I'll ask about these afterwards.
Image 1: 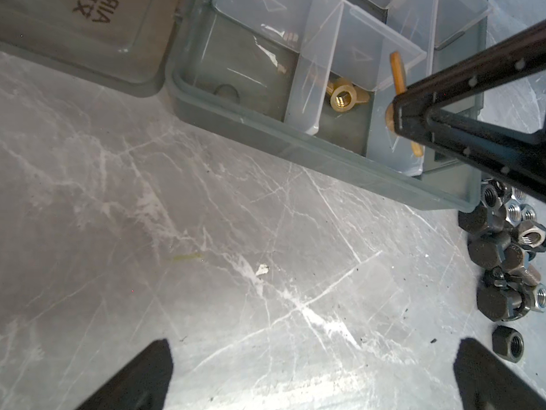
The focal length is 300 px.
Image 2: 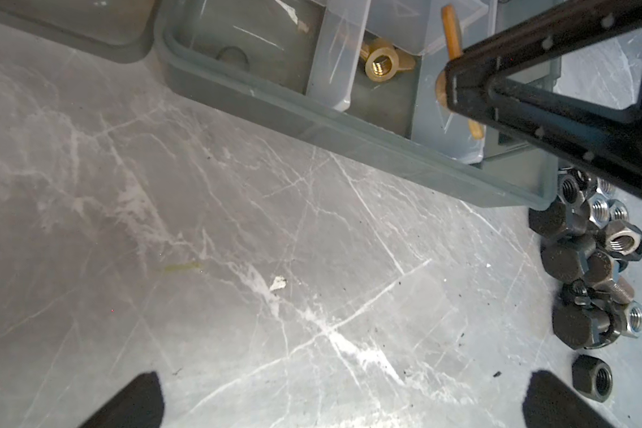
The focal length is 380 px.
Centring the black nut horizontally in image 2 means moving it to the left.
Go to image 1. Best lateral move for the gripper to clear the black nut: left.
